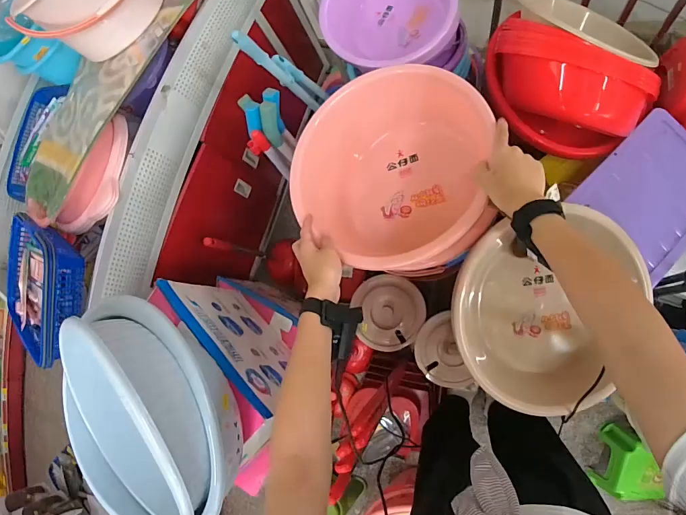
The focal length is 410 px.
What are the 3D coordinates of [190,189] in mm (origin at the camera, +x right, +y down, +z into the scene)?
(-378, -163, 961)

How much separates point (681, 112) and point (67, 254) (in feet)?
4.42

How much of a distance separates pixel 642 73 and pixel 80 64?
1319 millimetres

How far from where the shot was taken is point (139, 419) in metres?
0.39

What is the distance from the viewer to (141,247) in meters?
0.86

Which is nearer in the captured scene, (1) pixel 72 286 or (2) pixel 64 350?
(2) pixel 64 350

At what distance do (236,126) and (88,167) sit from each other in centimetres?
41.6

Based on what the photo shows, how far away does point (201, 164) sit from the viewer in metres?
0.97

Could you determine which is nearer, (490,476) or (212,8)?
(490,476)

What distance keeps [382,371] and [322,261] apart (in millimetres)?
846

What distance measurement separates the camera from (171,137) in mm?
847

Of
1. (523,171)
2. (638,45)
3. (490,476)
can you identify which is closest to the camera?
(490,476)

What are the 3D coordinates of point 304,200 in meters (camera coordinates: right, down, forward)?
(-0.064, -0.092, 0.670)

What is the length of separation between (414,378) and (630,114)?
1008mm

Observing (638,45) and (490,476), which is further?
(638,45)

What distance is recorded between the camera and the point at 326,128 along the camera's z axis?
674 mm

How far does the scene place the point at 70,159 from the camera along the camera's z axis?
74.7 centimetres

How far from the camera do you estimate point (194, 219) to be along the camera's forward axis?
100.6 cm

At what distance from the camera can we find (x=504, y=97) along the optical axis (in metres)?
0.79

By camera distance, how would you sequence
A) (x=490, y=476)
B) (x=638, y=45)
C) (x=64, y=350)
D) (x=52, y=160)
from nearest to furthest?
(x=490, y=476)
(x=64, y=350)
(x=638, y=45)
(x=52, y=160)

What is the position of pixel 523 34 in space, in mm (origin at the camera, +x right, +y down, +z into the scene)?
(365, -464, 703)

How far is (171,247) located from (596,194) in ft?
3.18

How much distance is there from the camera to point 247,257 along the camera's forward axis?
51.30 inches
